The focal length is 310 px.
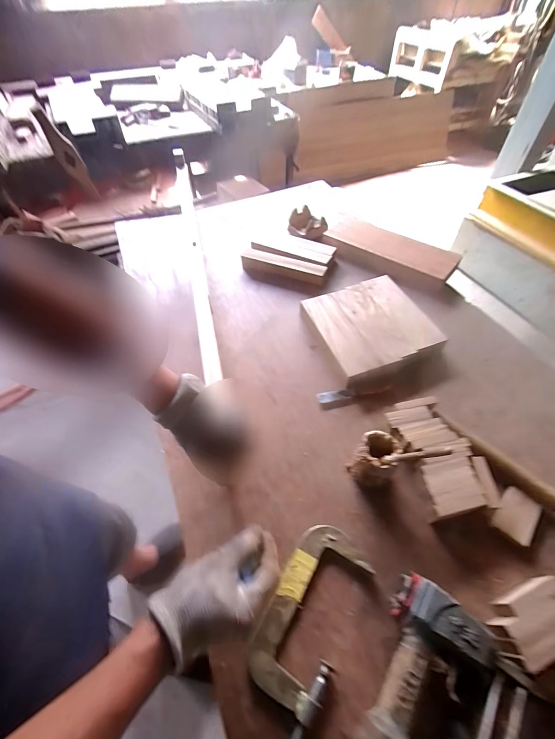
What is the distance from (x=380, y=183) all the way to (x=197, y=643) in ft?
8.691

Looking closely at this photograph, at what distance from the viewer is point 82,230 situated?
204.8cm

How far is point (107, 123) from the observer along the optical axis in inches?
64.99

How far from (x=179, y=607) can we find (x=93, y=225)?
2347 mm

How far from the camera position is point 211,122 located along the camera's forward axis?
1.777 metres

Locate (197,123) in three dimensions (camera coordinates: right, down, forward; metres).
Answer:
(-0.444, -1.370, 1.743)

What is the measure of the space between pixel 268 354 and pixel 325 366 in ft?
0.437

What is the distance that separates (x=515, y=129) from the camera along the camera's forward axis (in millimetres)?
1784

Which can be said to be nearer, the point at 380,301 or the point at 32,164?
the point at 380,301

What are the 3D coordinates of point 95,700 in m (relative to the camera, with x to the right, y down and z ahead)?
(-0.151, 0.276, 0.260)

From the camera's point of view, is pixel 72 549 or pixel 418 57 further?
pixel 418 57

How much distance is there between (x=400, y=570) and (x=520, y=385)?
0.440 m

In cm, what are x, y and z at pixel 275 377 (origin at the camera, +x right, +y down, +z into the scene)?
(-0.4, 1.7, 68.6)

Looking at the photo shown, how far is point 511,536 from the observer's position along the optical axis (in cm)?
47.4

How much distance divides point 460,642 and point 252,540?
0.274 meters

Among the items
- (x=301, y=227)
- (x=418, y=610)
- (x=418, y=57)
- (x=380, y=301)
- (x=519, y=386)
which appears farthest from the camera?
(x=418, y=57)

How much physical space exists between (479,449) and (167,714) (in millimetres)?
1096

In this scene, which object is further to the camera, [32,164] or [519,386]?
[32,164]

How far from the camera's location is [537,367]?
2.090ft

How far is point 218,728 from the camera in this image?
2.813 ft

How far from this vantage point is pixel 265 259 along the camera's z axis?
89.5cm

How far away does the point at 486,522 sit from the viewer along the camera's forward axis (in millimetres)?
487

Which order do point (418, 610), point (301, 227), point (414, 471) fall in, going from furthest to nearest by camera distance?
point (301, 227), point (414, 471), point (418, 610)
